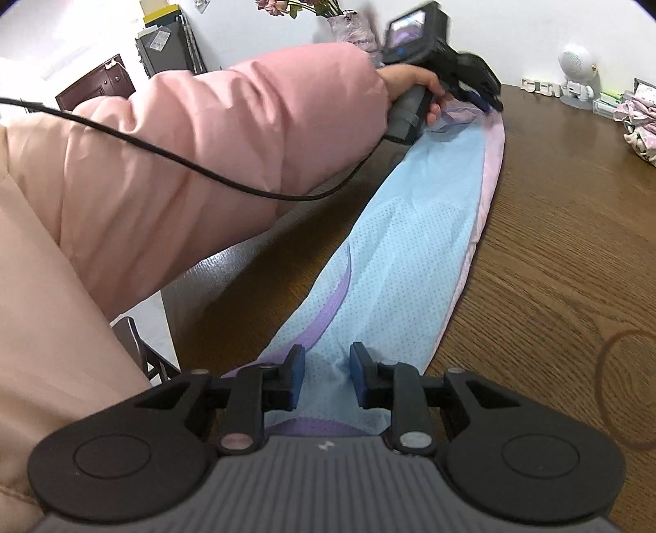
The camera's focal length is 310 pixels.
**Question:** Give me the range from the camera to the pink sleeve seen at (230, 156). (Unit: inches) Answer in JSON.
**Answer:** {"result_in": 7.4}

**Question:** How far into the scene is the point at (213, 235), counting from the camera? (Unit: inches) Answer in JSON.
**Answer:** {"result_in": 8.3}

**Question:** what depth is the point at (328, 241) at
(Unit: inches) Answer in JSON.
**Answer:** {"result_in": 10.5}

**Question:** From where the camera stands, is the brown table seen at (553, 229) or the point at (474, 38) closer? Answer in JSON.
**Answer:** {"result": "brown table seen at (553, 229)"}

